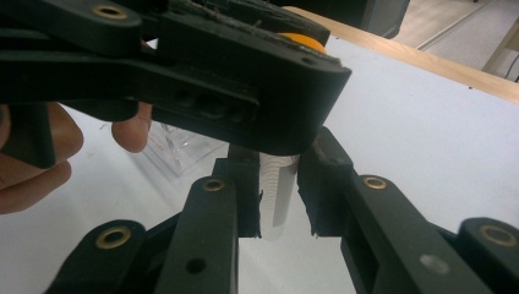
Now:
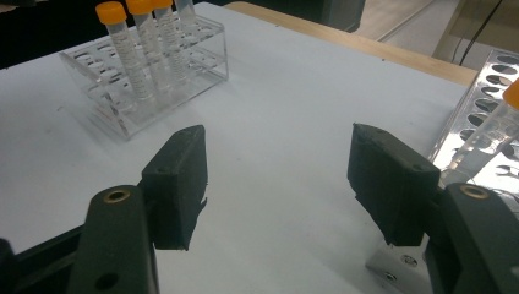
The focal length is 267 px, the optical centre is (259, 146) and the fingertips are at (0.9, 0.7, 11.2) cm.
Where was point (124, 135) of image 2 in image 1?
[176, 169]
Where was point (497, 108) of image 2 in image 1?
out of view
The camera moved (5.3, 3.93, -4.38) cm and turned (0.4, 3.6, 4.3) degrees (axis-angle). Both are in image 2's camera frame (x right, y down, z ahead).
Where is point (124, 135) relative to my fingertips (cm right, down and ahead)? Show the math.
In image 1: (176, 169)
Lens distortion: small
Corrected for the turn = (176, 169) rotated by (-0.4, -3.6, -4.3) degrees = (159, 178)
Parallax in y = 178 - 135 = 43 px
Pixels from centre = 178 - 146 = 32 px
Depth = (focal length * move down - pixels from centre * move ahead) / parallax = (267 * 3.93 - 32 * (-4.38)) / 43 = (1049.31 - (-140.16)) / 43 = 1189.47 / 43 = 27.7 cm
Right of the camera = (x - centre x) * depth / focal length = (124 - 259) * 27.7 / 267 = -14.0 cm
Down from the camera = (y - centre y) * depth / focal length = (135 - 146) * 27.7 / 267 = -1.1 cm
Offset = (right, down, depth) - fingertips = (-14.0, -1.1, 27.7) - (0.9, 0.7, 11.2) = (-14.9, -1.8, 16.5) cm
Would the fingertips close on that exact spot? no
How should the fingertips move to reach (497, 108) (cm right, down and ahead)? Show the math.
In image 1: out of view, so can't triangulate
Depth by eye ≈ 14.1 cm
Right of the camera ≈ 12.7 cm
Down from the camera ≈ -2.1 cm
Offset = (right, down, depth) - fingertips = (12.7, -2.1, 14.1) - (0.9, 0.7, 11.2) = (11.8, -2.8, 2.9) cm
Would the fingertips close on that exact spot? no
